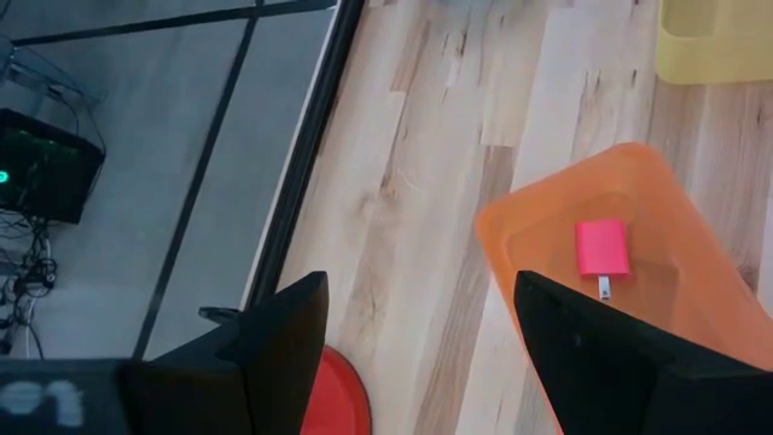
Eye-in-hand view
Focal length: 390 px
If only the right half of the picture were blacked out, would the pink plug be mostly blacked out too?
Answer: Yes.
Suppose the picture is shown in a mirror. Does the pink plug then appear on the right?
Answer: No.
